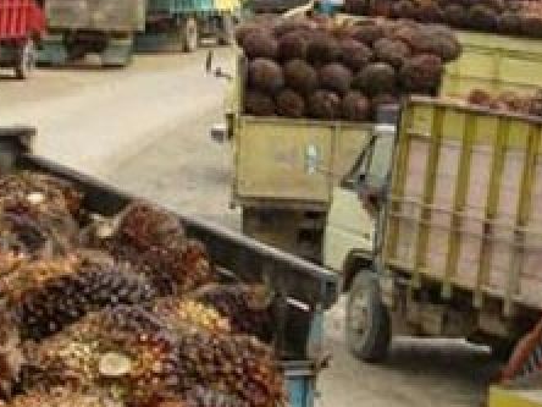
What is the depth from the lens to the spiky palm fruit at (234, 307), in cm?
641.0
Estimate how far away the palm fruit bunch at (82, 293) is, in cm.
548.0
